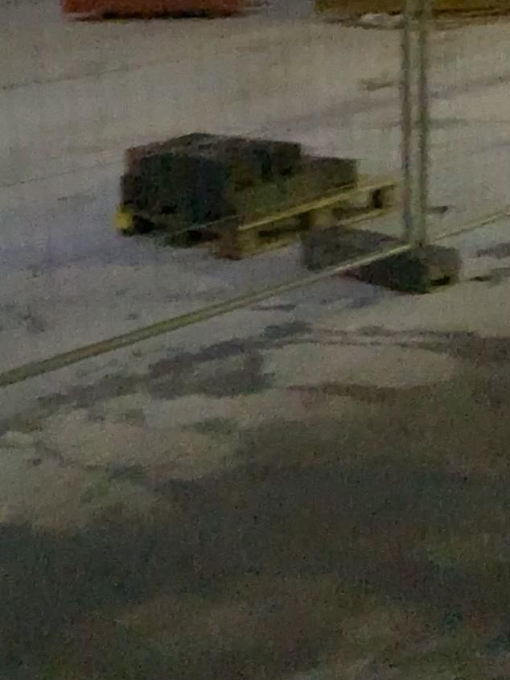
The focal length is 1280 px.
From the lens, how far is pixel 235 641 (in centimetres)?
277

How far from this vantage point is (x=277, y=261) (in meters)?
4.58

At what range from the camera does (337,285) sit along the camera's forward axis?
4784mm

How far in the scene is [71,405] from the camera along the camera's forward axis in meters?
3.95

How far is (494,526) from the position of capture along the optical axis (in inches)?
127

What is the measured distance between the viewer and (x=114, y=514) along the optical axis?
10.9ft

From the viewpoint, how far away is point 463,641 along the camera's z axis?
109 inches

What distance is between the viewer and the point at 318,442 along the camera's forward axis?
3711mm

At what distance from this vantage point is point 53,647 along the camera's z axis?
9.09ft
